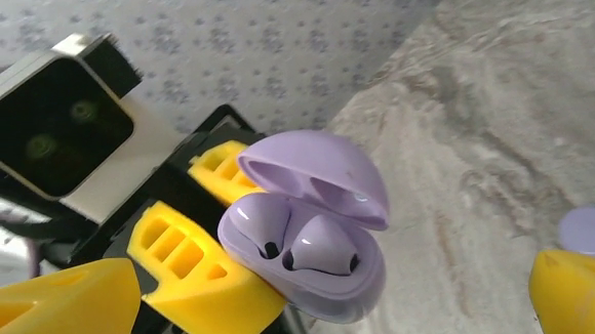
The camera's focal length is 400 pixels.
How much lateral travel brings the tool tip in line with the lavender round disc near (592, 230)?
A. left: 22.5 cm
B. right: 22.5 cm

B.

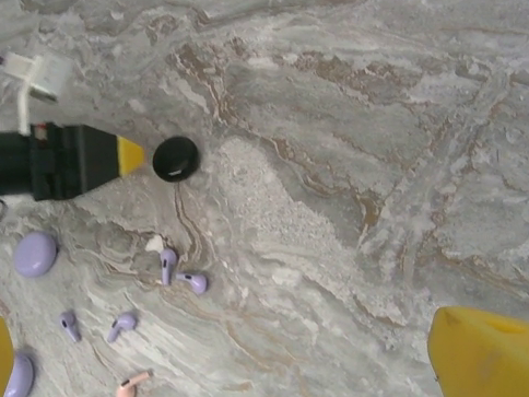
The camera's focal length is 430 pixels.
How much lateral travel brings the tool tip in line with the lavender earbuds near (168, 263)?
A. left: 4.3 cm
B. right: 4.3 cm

A.

